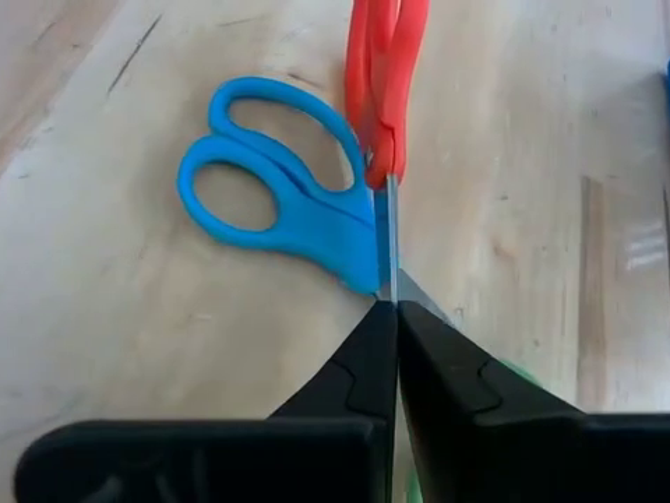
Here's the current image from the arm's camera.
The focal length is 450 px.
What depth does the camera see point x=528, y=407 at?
0.061 metres.

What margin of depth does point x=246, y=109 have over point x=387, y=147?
0.029 metres.

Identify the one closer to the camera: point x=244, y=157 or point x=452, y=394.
Point x=452, y=394.

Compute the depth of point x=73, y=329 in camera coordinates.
0.114 metres.

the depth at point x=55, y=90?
0.133 metres.

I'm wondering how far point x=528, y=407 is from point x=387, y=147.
0.076 metres.

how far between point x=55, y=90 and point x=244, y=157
0.056 metres.

